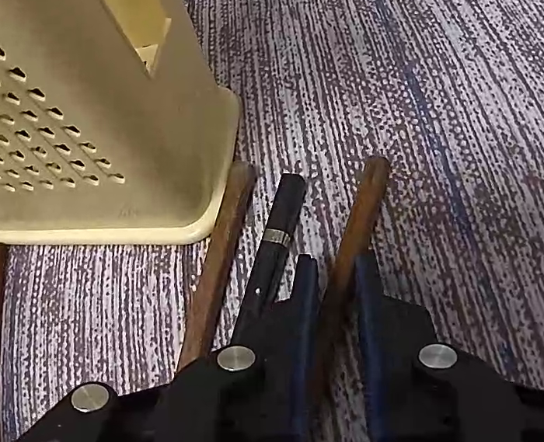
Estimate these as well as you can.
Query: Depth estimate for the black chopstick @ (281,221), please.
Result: 14.1 centimeters
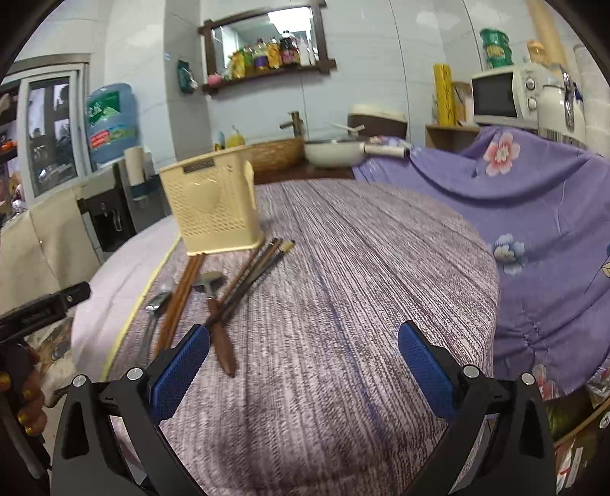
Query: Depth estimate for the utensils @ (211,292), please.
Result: 26.2 centimeters
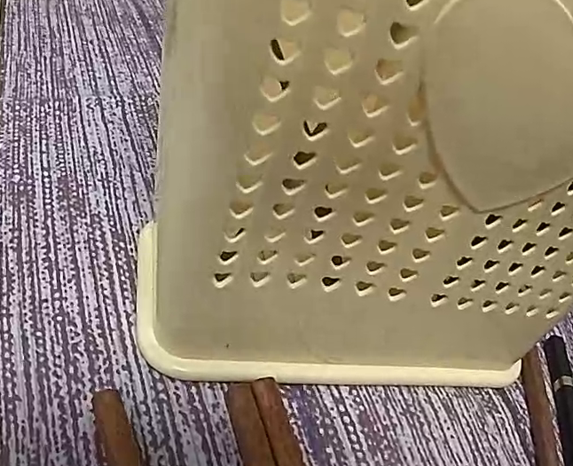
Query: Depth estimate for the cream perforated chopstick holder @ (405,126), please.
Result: 9.6 centimeters
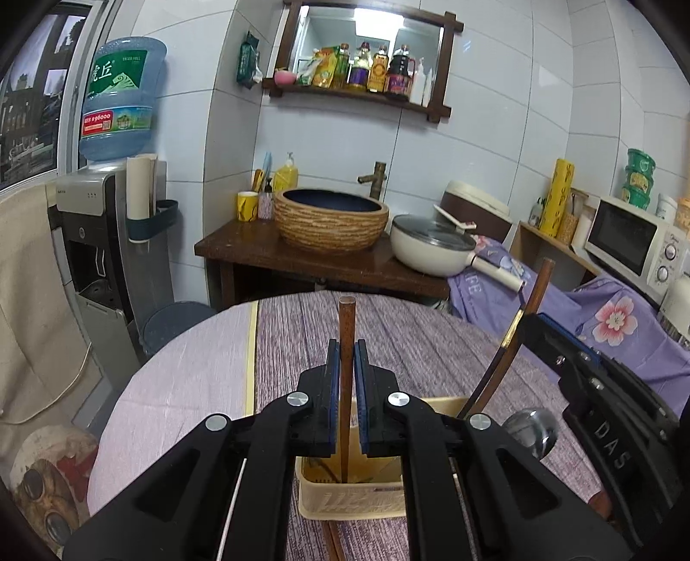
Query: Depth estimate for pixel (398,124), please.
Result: 94.0 centimeters
